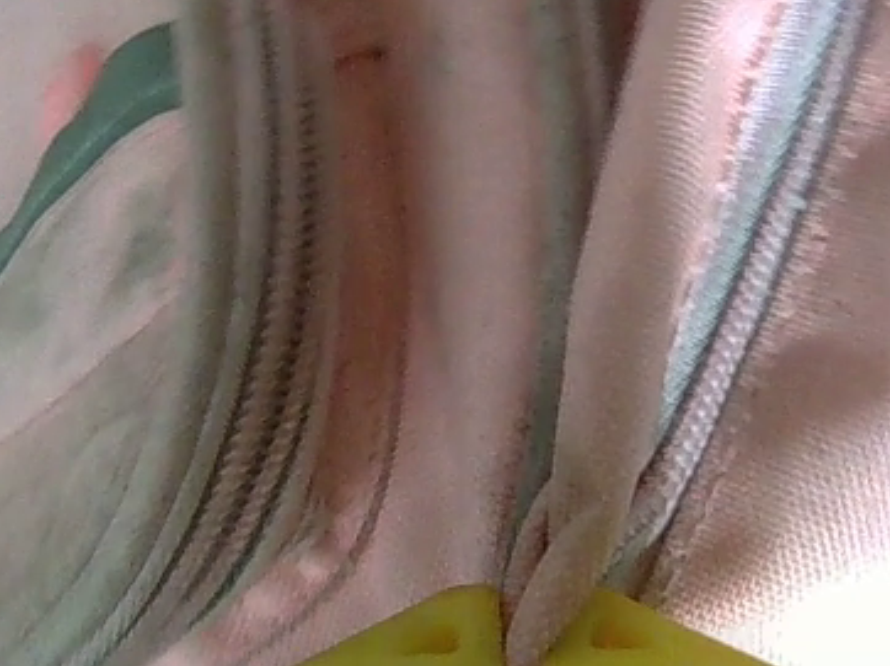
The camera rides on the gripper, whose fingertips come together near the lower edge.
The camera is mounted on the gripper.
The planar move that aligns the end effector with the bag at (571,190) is 0.7cm to the right and 3.1cm up.
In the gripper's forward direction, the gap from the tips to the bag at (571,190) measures 4.2cm.
